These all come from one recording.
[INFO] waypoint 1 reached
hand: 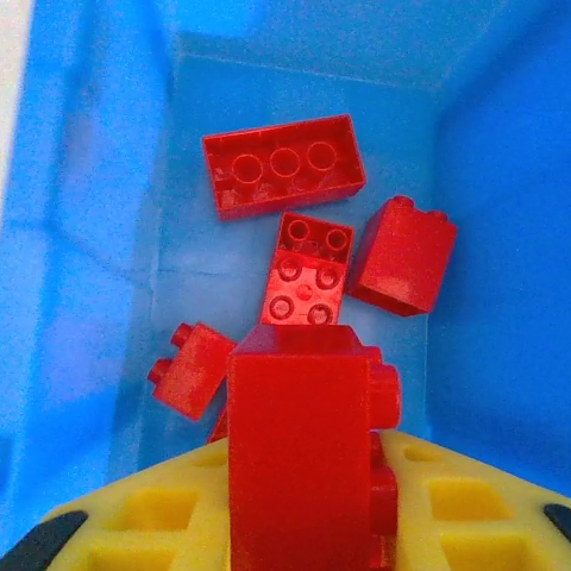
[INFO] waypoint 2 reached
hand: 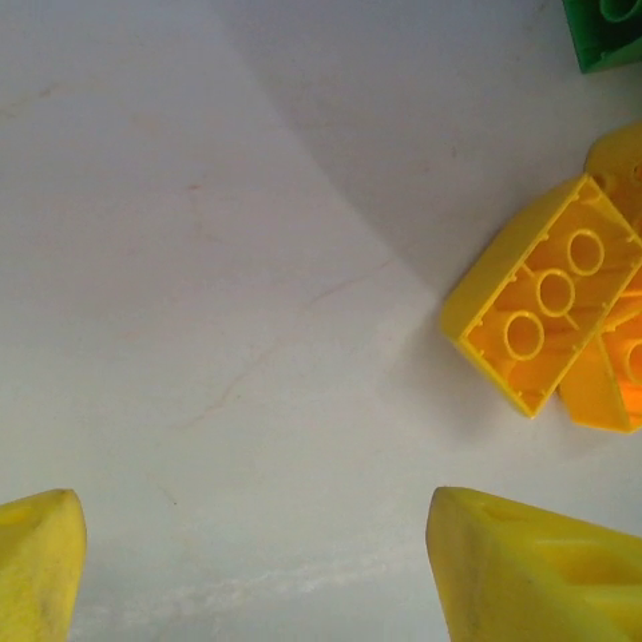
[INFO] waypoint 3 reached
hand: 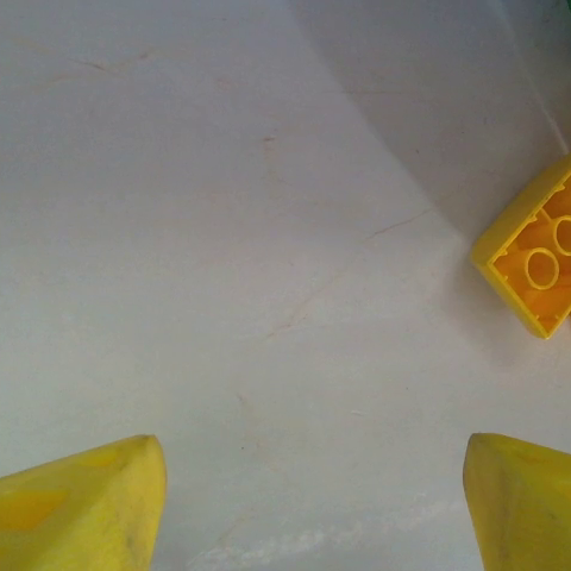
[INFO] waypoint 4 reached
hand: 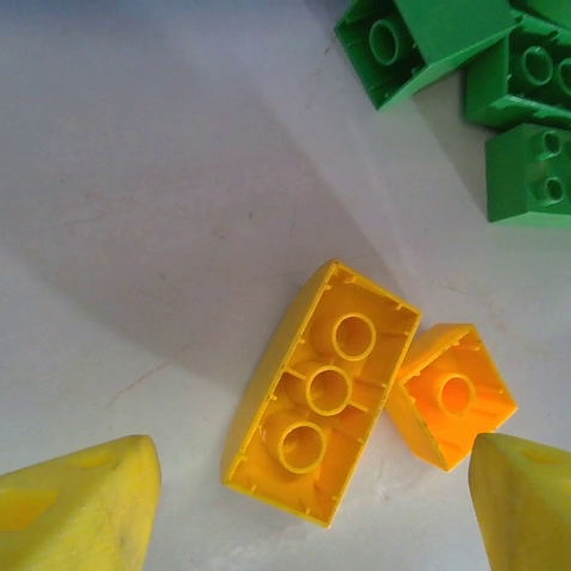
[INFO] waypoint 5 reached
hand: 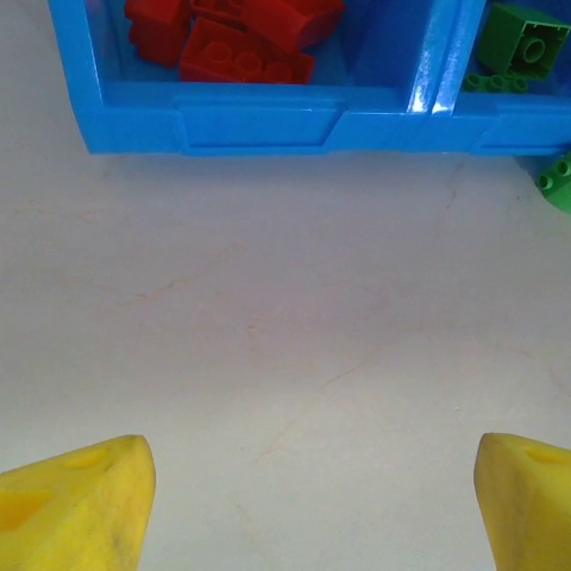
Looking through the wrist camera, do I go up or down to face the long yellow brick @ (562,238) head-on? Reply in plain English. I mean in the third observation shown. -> Should be up.
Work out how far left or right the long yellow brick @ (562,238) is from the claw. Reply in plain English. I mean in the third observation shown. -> 8.1 cm right, approximately.
